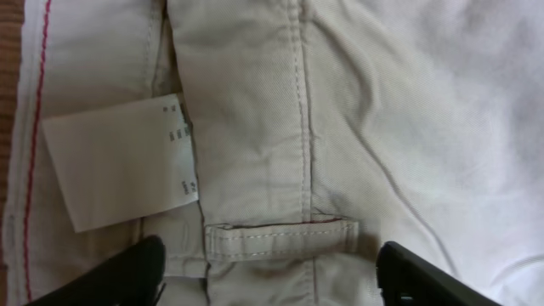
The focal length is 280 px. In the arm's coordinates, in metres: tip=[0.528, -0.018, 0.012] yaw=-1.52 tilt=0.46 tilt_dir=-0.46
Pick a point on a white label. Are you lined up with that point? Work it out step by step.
White label: at (120, 161)
Spot straight below the gripper: (268, 248)
Error right in the picture ≈ -0.048 m
Error up in the picture ≈ 0.032 m
Picture right, in the arm's axes = (cos(yaw), sin(yaw)) = (cos(-1.52), sin(-1.52)) = (0.051, -0.999)
Picture up, in the arm's axes = (-sin(yaw), cos(yaw)) = (0.999, 0.051)
Move = error right · picture right + error up · picture up = -0.048 · (0.051, -0.999) + 0.032 · (0.999, 0.051) = (0.030, 0.050) m
Goal = tip + move = (0.528, -0.018) + (0.030, 0.050) = (0.558, 0.032) m
Distance to move = √(0.030² + 0.050²) = 0.058 m
Lined up (within 0.02 m)? 0.058 ≥ 0.02, so no
